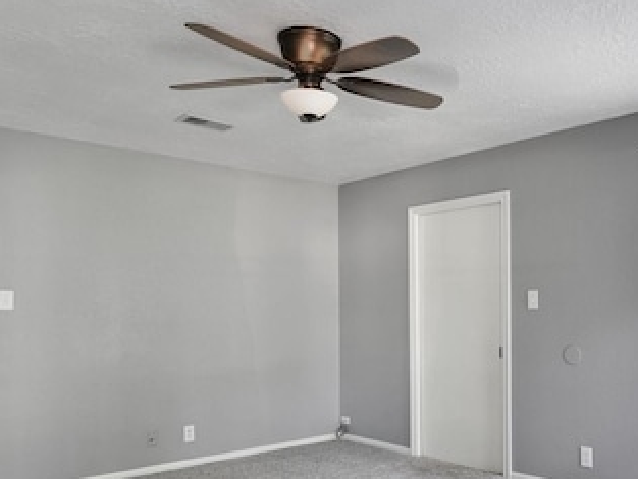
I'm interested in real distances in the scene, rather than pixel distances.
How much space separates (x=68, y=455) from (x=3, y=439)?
1.39 ft

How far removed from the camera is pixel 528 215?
4.31m

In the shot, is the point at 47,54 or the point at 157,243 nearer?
the point at 47,54

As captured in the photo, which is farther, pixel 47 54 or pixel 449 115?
pixel 449 115

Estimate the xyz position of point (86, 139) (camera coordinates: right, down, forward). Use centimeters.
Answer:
(-161, -69, 484)

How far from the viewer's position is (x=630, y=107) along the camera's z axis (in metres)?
3.60

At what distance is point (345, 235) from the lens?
19.7 feet

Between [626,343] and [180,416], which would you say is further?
[180,416]

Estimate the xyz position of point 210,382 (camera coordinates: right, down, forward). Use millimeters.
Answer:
(-861, 1189, 5225)

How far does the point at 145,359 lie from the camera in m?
4.95

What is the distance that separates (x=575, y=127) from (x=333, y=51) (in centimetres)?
206

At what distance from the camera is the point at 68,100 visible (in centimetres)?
400

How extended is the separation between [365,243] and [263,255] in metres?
0.93

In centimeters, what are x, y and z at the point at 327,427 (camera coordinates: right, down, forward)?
(9, 178, 578)

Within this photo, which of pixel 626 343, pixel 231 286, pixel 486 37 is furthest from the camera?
pixel 231 286

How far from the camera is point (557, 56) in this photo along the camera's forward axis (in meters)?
2.97

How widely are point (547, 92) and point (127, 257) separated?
3.26 meters

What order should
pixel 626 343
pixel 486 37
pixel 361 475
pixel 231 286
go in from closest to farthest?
pixel 486 37, pixel 626 343, pixel 361 475, pixel 231 286

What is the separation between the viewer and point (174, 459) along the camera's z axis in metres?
4.96

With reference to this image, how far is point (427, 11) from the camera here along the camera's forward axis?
8.59 feet

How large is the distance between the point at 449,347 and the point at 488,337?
0.42 m

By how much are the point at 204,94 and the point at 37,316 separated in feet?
6.65

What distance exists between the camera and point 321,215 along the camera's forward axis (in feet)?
19.7
